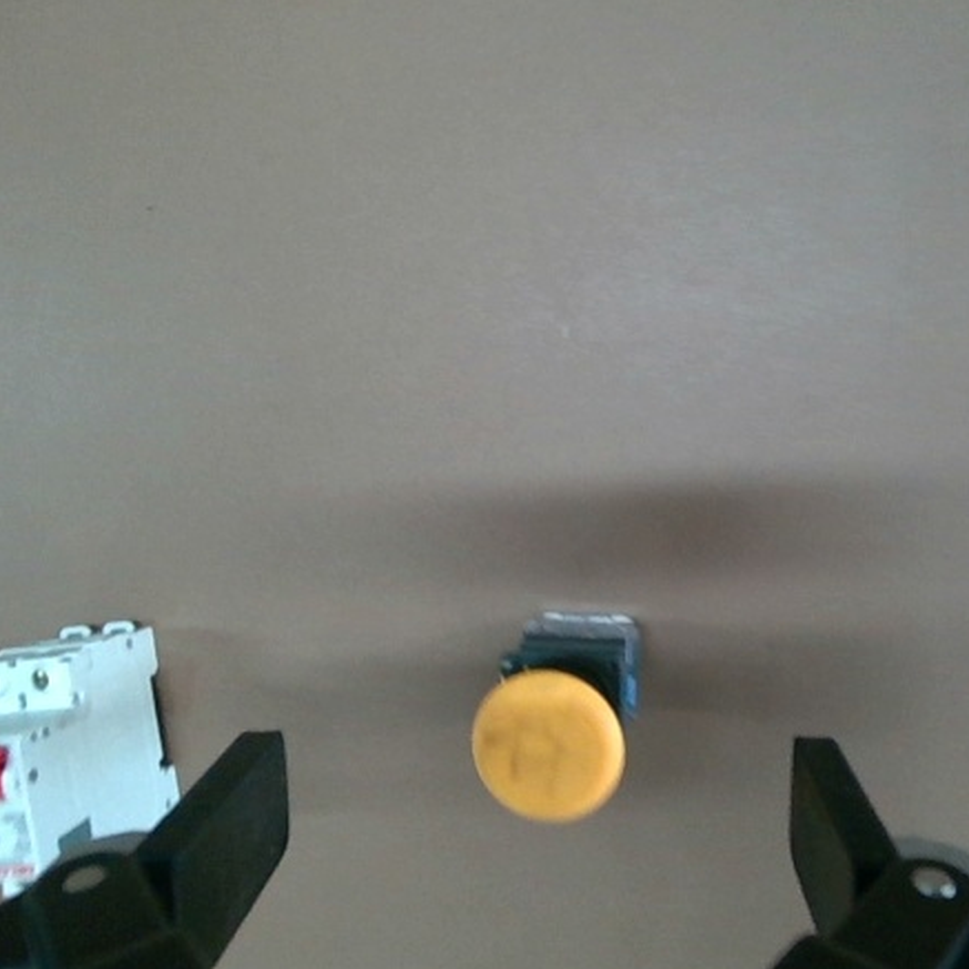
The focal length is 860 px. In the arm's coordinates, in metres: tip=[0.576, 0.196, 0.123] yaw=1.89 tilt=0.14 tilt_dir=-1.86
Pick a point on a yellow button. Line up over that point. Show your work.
Yellow button: pixel (546, 737)
Spot straight below the gripper: (612, 612)
Error right in the image ≈ -0.009 m
Error up in the image ≈ -0.016 m
Image right, in the arm's axes = (cos(yaw), sin(yaw)) = (cos(1.89), sin(1.89)) = (-0.314, 0.949)
Image up, in the arm's axes = (-sin(yaw), cos(yaw)) = (-0.949, -0.314)
Move = error right * image right + error up * image up = -0.009 * (-0.314, 0.949) + (-0.016) * (-0.949, -0.314) = (0.018, -0.004) m
Target = tip + move = (0.576, 0.196) + (0.018, -0.004) = (0.594, 0.192) m
Length of the move = sqrt(0.018^2 + (-0.004)^2) = 0.018 m
Already lined up (within 0.02 m)? 0.018 < 0.02, so yes
